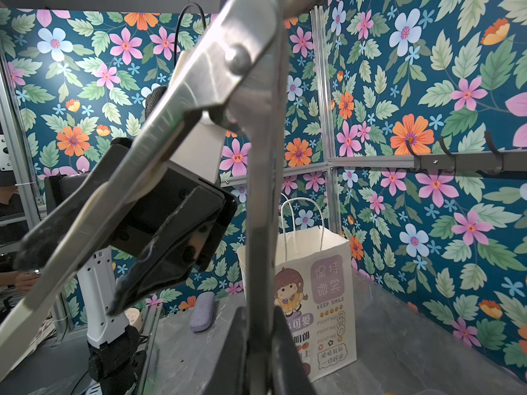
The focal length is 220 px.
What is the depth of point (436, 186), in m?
0.537
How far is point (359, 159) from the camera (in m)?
0.740
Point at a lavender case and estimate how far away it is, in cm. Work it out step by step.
Pixel: (202, 311)
Edges: (197, 332), (209, 291)
Size in the image = sqrt((209 - 197)^2 + (332 - 291)^2) = 43 px
True size ≈ 12.8 cm
Distance from the camera = focal length * true size / size in the image = 220 * 12.8 / 43 = 65.5 cm
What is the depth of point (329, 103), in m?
0.858
